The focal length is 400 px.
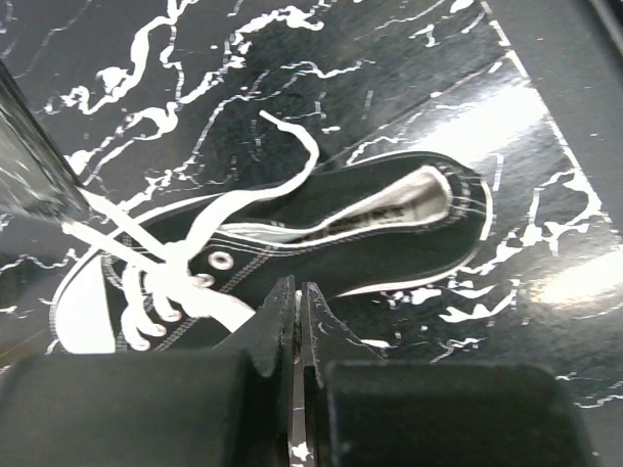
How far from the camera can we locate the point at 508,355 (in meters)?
0.194

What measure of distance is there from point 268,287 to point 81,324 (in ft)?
0.421

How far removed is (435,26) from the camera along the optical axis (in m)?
0.193

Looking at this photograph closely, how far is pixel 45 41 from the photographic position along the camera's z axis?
27.3 centimetres

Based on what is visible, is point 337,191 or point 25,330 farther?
point 25,330

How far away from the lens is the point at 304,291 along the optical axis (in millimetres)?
131

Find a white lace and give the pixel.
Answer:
(210,307)

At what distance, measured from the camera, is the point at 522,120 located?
18.4 cm

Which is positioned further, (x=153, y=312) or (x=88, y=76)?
(x=88, y=76)

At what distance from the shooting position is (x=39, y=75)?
278 millimetres

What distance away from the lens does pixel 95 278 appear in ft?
0.748

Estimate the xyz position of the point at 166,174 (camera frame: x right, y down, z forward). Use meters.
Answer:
(-0.091, -0.037, 0.250)

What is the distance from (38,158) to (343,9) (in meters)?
0.159

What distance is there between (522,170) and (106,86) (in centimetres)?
25.2

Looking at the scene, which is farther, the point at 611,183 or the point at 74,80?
the point at 74,80

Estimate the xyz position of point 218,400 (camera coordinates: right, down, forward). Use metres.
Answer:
(-0.008, 0.014, 0.033)

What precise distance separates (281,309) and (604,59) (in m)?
0.179

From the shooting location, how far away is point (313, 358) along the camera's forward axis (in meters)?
0.078
